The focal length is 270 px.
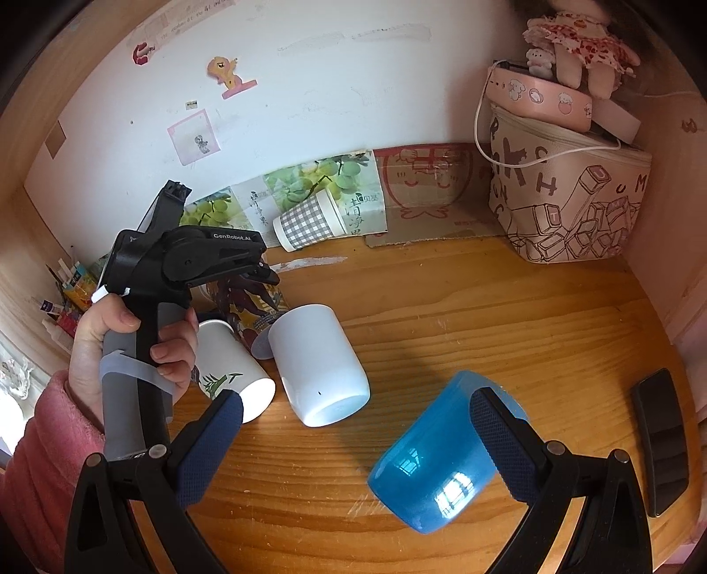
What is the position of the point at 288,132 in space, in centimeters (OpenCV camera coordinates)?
(-8.9, -23.0, 28.7)

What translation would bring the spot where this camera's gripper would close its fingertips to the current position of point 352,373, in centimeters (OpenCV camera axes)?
(-0.5, 0.8, 6.7)

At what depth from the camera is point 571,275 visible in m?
0.253

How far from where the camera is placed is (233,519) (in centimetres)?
17.5

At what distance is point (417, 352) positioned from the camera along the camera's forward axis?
0.245 meters

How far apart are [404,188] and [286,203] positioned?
17.3 centimetres

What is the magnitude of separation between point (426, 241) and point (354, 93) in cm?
21.0

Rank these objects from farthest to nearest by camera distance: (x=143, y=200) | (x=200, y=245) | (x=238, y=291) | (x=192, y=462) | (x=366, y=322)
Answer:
(x=143, y=200), (x=366, y=322), (x=238, y=291), (x=200, y=245), (x=192, y=462)

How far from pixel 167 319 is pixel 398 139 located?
324 mm

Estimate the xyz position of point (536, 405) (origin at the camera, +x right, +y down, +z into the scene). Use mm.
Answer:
(153, 79, 187)

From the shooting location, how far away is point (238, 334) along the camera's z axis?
0.238m

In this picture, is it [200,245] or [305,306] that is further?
[305,306]

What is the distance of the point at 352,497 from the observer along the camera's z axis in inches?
7.04

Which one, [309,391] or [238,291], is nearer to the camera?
[309,391]

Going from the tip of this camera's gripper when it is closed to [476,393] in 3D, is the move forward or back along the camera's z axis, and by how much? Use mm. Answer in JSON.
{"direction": "back", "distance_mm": 27}

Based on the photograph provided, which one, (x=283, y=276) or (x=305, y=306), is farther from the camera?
(x=283, y=276)

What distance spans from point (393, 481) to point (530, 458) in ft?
0.320

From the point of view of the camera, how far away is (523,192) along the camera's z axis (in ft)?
0.754

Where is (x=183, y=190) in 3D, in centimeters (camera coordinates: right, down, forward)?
(-15.6, -10.9, 19.1)

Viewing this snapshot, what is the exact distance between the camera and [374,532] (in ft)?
0.517

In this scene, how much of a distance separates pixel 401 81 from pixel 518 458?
35.9 centimetres

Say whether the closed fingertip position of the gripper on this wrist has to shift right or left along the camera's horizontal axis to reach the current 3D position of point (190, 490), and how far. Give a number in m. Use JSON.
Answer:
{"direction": "left", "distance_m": 0.053}

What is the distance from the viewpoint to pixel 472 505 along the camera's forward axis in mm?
155

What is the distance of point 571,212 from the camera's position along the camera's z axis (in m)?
0.208

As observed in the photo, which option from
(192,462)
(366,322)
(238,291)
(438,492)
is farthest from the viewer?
(366,322)

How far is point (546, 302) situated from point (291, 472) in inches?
11.78

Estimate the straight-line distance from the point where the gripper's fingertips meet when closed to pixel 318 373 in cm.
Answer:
6.9
